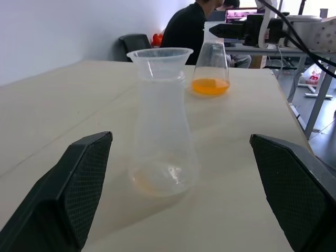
Which one's further back, pixel <298, 174> or pixel <160, 216>? pixel <160, 216>
Could you figure out which of pixel <193, 192> and pixel <122, 37> is farther away? pixel <122, 37>
Please tell me whether pixel <79, 233> or pixel <172, 196> is farther from the camera. pixel <172, 196>
